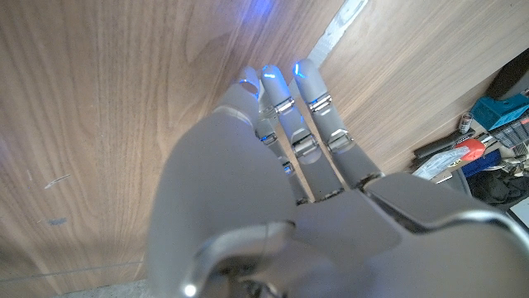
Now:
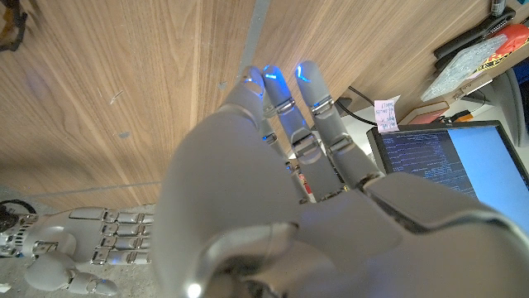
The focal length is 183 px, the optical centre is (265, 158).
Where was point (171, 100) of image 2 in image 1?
[142, 186]
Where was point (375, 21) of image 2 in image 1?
[382, 131]
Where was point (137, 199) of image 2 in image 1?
[58, 288]
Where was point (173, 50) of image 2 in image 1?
[160, 137]
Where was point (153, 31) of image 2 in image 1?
[138, 116]
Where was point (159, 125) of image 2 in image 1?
[116, 210]
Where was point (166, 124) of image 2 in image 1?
[128, 209]
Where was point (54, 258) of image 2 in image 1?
out of view
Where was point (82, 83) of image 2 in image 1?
[0, 164]
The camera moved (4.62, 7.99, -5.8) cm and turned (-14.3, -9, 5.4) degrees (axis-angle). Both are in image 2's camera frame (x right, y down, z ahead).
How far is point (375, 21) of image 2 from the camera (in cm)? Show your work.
In image 1: (382, 131)
Lens distortion: small, but non-square pixels can throw off triangulation
Estimated depth ≈ 30.7 cm
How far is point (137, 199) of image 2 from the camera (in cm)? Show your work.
In image 1: (58, 288)
Lens distortion: small, but non-square pixels can throw off triangulation
Estimated depth ≈ 68.5 cm
